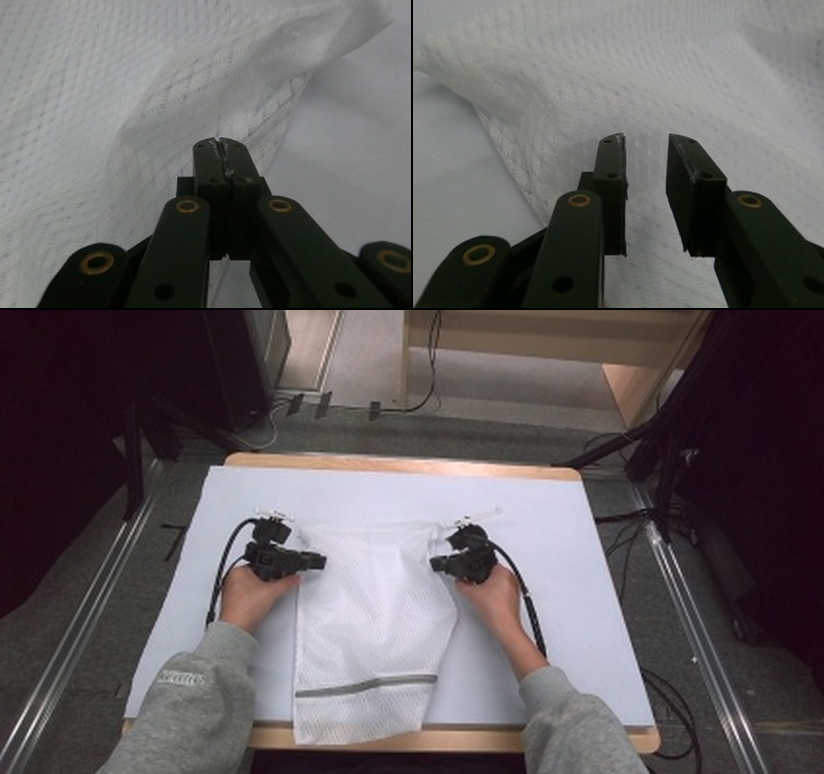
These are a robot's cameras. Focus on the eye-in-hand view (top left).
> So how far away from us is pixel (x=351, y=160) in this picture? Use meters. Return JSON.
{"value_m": 0.114}
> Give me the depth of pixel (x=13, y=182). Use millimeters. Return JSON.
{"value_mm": 145}
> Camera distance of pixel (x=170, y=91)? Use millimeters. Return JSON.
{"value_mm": 134}
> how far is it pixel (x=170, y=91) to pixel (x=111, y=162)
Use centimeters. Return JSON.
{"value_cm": 4.4}
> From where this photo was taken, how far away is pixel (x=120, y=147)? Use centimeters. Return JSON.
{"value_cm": 13.3}
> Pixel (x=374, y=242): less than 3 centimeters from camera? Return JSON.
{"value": false}
